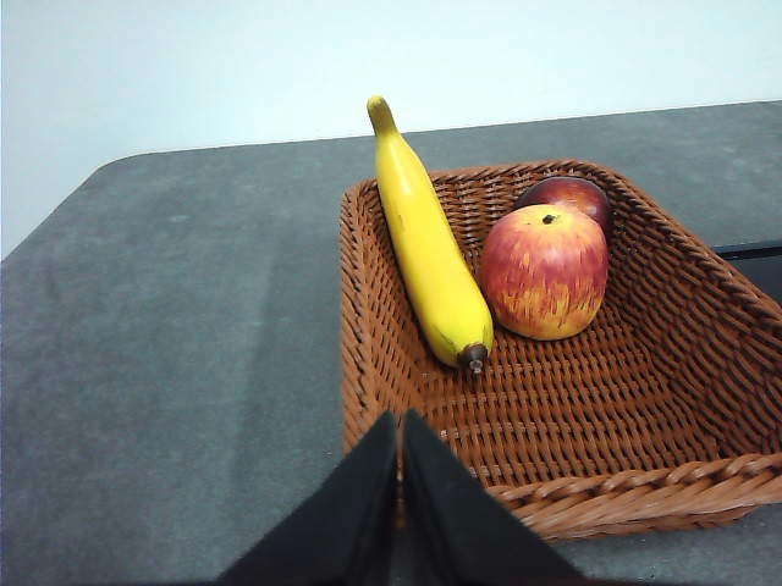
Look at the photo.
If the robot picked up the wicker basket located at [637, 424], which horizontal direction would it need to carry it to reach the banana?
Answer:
Left
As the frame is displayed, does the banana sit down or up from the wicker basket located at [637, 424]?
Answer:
Up
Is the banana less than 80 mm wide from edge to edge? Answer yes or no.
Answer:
Yes
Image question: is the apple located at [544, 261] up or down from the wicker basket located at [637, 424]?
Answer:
Up
